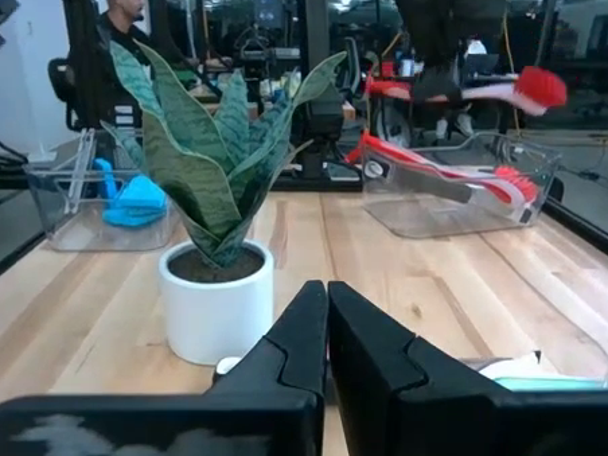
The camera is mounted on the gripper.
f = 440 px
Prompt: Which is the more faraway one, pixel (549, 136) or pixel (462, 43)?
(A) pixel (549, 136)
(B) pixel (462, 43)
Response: (A) pixel (549, 136)

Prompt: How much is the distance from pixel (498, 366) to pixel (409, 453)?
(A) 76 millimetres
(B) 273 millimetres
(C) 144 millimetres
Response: (B) 273 millimetres

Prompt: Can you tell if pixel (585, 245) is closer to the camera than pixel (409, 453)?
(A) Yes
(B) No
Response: (B) No

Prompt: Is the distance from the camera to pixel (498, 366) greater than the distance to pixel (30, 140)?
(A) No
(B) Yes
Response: (A) No

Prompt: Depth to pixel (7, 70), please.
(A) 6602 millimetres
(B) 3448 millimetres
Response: (B) 3448 millimetres

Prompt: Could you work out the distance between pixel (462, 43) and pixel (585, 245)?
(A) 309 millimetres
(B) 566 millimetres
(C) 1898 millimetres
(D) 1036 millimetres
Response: (A) 309 millimetres

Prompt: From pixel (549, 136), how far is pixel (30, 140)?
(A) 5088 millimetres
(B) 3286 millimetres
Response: (A) 5088 millimetres

